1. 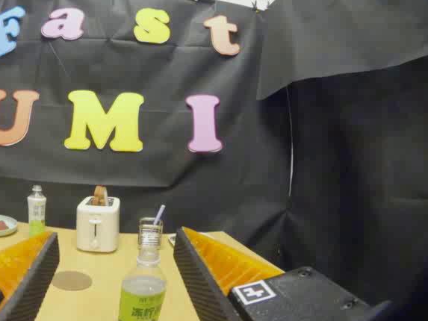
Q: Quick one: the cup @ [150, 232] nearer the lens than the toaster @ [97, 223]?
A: no
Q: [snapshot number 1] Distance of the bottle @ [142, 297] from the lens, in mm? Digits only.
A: 240
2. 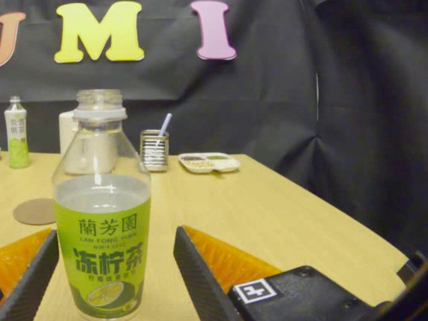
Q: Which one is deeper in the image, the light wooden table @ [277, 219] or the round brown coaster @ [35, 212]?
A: light wooden table
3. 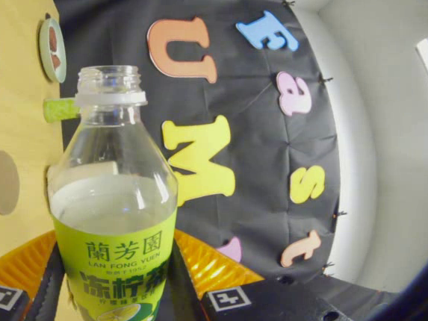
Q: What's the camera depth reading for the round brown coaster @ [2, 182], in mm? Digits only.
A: 261
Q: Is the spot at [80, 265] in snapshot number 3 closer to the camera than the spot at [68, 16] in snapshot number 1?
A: yes
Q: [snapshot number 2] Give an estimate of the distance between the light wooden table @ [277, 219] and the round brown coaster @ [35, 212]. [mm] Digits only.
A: 387
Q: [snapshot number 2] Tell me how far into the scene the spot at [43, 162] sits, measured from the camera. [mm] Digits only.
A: 510
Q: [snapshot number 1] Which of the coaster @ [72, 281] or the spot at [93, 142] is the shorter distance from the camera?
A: coaster @ [72, 281]
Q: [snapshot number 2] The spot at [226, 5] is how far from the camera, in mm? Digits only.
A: 752
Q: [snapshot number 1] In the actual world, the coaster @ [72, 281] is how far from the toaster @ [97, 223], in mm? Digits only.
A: 217
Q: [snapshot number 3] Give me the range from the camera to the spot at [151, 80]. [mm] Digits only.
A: 791
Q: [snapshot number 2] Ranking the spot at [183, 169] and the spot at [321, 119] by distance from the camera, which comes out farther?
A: spot at [321, 119]
